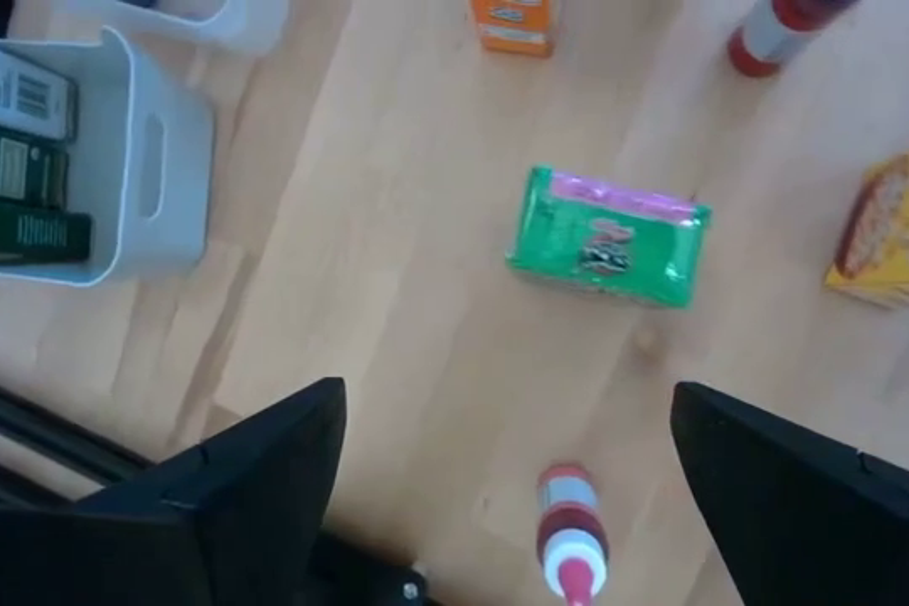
Still short of the green packet at (610, 238) after the jaws advance 2.9 in straight ahead?
Options: No | Yes
Yes
Robot self-check: advance 6 in in gripper direction; still short of the red squeeze bottle at (573, 544)?
Options: No | Yes
No
As viewed from the wrist camera, by how much is the red squeeze bottle at (573, 544) above or below the gripper's line?
Options: 5.0 in up | 5.0 in down
5.0 in down
Report the horizontal and vertical correction that brings the gripper in line with the green packet at (610, 238).
Options: 1.8 in left, 0.4 in up | 1.8 in right, 0.4 in up
1.8 in right, 0.4 in up
how far sideways is the red squeeze bottle at (573, 544) from the tool tip
Options: 1.6 in right | 1.6 in left
1.6 in right
